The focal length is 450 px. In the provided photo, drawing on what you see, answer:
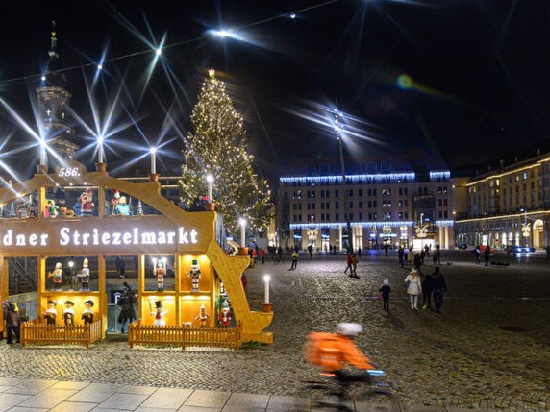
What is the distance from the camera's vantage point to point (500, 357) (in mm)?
12130

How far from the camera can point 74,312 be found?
14112 mm

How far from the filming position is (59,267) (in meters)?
16.9

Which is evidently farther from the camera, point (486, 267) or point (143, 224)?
point (486, 267)

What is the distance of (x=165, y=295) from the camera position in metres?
14.5

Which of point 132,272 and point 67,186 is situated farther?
point 132,272

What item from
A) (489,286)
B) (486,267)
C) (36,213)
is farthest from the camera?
(486,267)

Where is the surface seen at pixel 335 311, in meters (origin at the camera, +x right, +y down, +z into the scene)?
(2.44, 4.49, 19.20)

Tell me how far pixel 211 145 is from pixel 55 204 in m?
21.2

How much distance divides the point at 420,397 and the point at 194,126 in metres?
31.2

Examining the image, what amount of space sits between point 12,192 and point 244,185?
24.3 meters

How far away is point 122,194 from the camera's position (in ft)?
52.0

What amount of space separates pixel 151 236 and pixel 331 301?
11.3 metres

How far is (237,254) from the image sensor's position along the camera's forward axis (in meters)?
13.9

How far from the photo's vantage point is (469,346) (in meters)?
13.4

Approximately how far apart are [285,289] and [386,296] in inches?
332

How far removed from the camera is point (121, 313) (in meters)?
15.4

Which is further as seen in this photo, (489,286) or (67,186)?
(489,286)

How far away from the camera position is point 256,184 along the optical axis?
124ft

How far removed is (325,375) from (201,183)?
1115 inches

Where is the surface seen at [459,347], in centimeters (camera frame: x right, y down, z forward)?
(510, 402, 1324)

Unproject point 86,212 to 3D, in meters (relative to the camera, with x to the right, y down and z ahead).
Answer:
(-6.47, 0.22, 14.61)

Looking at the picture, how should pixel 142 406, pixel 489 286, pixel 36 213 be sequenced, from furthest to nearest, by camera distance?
pixel 489 286 > pixel 36 213 > pixel 142 406
